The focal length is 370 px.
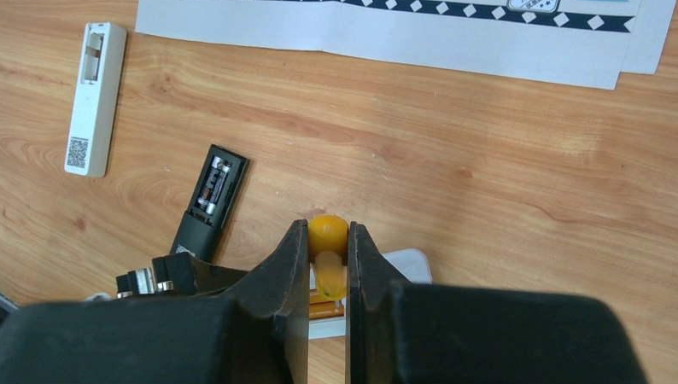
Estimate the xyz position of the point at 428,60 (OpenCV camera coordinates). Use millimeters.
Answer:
(61, -91, 254)

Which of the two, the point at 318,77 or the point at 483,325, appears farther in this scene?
the point at 318,77

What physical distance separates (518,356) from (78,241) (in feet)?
1.44

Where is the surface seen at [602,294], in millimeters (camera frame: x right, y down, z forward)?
(152, 60, 216)

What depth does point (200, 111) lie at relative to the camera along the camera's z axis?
0.32 metres

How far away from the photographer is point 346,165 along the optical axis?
10.71 inches

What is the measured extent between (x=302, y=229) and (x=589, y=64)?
206 mm

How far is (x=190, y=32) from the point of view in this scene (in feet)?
1.06

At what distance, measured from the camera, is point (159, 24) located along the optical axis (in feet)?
1.09

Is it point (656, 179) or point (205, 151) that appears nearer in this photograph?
point (656, 179)

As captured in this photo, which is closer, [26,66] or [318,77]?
[318,77]

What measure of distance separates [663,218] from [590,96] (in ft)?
0.26

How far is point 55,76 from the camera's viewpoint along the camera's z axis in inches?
15.38

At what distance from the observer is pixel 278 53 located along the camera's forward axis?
296mm

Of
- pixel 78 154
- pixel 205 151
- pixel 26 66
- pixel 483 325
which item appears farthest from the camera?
pixel 26 66

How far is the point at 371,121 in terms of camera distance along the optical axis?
0.27 meters

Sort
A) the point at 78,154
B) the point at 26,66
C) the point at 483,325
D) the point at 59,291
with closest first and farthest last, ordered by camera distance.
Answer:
1. the point at 483,325
2. the point at 78,154
3. the point at 59,291
4. the point at 26,66

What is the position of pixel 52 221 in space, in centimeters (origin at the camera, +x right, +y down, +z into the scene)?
(-30.9, 3.2, 38.1)

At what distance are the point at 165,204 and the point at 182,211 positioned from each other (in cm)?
2.1

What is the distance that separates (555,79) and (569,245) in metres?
0.10

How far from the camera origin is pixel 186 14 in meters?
0.33

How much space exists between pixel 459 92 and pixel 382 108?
53 mm

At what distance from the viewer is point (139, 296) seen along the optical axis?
16.4cm
